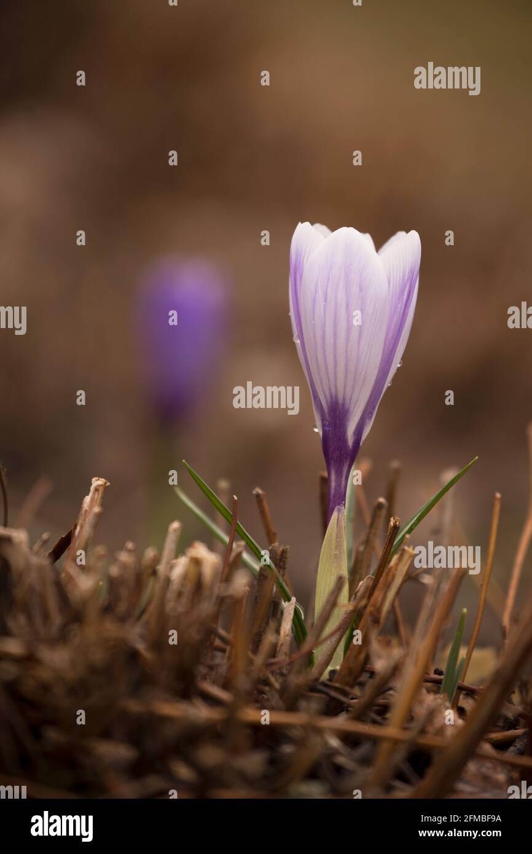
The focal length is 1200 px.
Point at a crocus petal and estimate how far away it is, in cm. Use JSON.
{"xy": [338, 335], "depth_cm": 21.0}
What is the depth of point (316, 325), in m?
0.211
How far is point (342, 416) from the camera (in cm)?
21.8
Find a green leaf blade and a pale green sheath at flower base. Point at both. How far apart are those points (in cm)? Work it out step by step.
Green leaf blade: pixel (428, 508), depth ≈ 21.3 cm
Pale green sheath at flower base: pixel (330, 575), depth ≈ 20.7 cm
Gap across the image ≈ 2.1 cm
Depth gap = 21.3 − 20.7 = 0.6 cm
Total distance = √(gap across the image² + depth gap²) = √(2.1² + 0.6²) = 2.2 cm
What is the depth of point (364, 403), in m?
0.217
